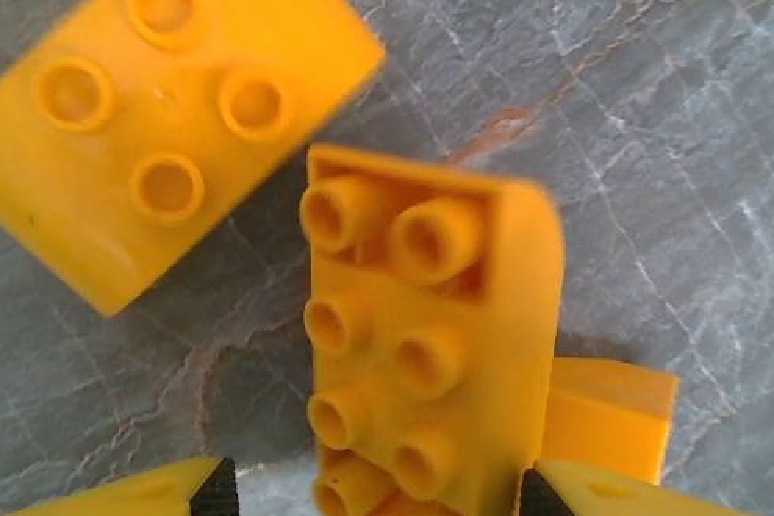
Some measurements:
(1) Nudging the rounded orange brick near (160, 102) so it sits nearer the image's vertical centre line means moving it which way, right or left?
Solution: Right.
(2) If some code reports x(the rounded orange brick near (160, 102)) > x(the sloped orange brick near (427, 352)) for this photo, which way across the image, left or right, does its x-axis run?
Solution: Left.
